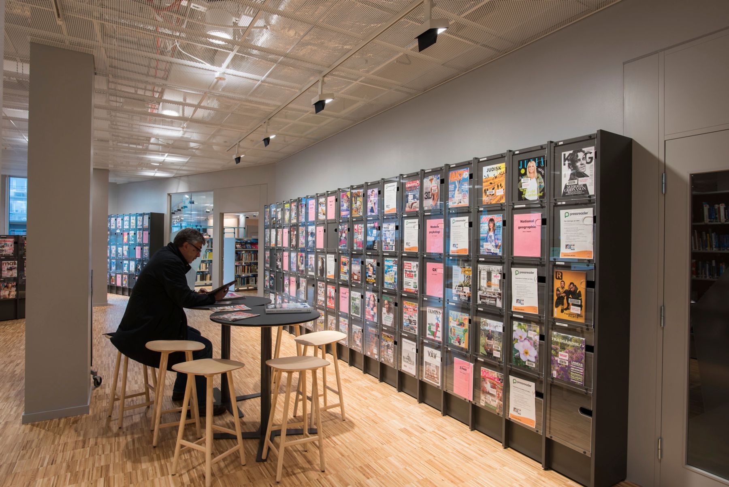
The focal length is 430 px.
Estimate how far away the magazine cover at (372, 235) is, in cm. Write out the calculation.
Endpoints: (373, 220), (372, 249)
Real size ≈ 38.1 cm
Apparent size = √((373 - 372)² + (249 - 220)²) = 29 px
Distance = focal length · real size / apparent size = 430 · 38.1 / 29 = 564.9 cm
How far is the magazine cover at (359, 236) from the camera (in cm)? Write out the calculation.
Endpoints: (359, 223), (358, 249)
Real size ≈ 36.4 cm
Apparent size = √((359 - 358)² + (249 - 223)²) = 26 px
Distance = focal length · real size / apparent size = 430 · 36.4 / 26 = 602.0 cm
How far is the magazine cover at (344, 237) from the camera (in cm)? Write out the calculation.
Endpoints: (343, 222), (343, 249)
Real size ≈ 39.7 cm
Apparent size = 249 - 222 = 27 px
Distance = focal length · real size / apparent size = 430 · 39.7 / 27 = 632.3 cm
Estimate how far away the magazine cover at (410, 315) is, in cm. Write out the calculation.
Endpoints: (410, 301), (409, 332)
Real size ≈ 35.9 cm
Apparent size = √((410 - 409)² + (332 - 301)²) = 31 px
Distance = focal length · real size / apparent size = 430 · 35.9 / 31 = 498.0 cm
